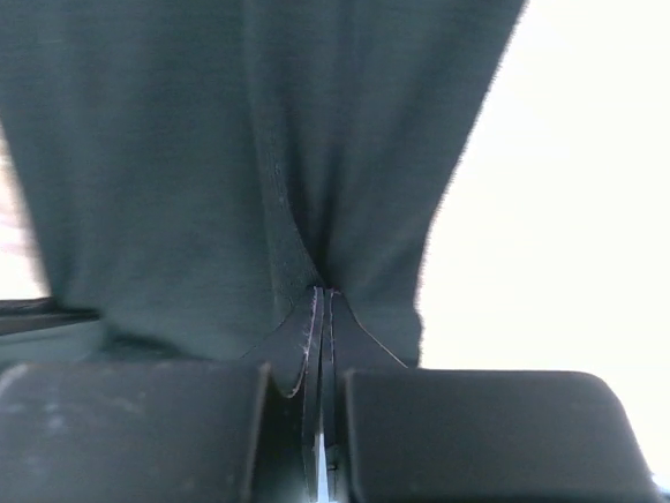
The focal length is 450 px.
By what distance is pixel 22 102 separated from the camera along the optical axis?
0.133 meters

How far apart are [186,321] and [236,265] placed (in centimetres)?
3.2

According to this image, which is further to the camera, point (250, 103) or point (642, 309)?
point (642, 309)

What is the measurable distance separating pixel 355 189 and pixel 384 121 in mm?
22

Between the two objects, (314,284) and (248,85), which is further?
(314,284)

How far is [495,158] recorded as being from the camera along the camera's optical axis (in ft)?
0.469

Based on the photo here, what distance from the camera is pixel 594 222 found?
154mm

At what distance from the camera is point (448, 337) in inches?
7.03

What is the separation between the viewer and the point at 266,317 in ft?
0.549

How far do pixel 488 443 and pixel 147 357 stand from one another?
166mm

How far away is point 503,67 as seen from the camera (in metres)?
0.129

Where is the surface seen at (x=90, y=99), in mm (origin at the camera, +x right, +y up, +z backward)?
(-73, 45, -132)

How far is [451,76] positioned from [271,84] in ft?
0.167

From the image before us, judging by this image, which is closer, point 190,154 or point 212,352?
point 190,154

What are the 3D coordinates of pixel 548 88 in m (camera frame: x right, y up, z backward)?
(0.063, 0.048, -0.132)

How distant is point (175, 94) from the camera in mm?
132

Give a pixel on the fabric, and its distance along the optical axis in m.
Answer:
(249, 133), 0.137 m

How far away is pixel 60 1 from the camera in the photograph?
121mm
